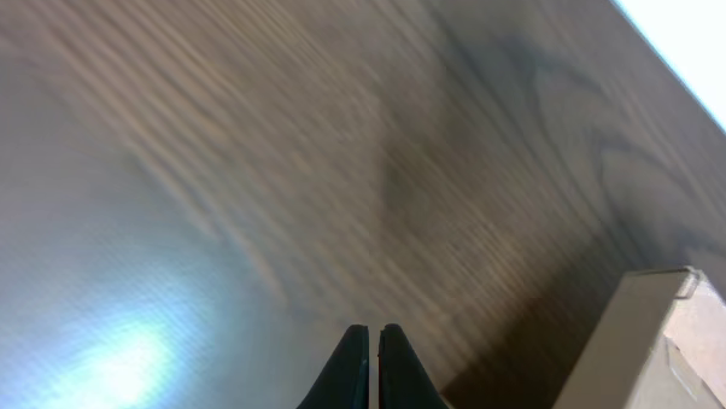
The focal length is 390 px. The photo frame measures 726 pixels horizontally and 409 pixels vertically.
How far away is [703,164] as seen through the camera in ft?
1.051

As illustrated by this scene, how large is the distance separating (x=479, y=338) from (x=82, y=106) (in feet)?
0.979

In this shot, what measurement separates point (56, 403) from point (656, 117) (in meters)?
0.467

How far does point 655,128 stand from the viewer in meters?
0.313

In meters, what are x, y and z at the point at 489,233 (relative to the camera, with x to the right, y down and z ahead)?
(0.091, 0.021, 0.282)

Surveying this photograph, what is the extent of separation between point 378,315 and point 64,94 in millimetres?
237

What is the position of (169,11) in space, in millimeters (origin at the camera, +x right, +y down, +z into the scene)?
(-122, -122, 249)

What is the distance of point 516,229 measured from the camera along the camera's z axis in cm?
28.6

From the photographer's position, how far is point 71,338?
232 mm

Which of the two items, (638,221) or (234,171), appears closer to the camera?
(234,171)

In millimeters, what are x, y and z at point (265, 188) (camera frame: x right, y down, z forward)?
(-63, -10, 255)

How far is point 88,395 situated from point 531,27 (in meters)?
0.388

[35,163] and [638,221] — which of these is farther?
[638,221]

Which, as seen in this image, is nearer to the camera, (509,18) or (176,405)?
(176,405)

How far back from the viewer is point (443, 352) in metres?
0.272

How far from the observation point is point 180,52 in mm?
249

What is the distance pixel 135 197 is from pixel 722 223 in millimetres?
452

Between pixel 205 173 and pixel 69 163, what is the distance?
77 millimetres

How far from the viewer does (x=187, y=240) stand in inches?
9.65

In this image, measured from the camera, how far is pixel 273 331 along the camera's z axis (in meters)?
0.252

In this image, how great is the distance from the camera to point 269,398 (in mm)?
250
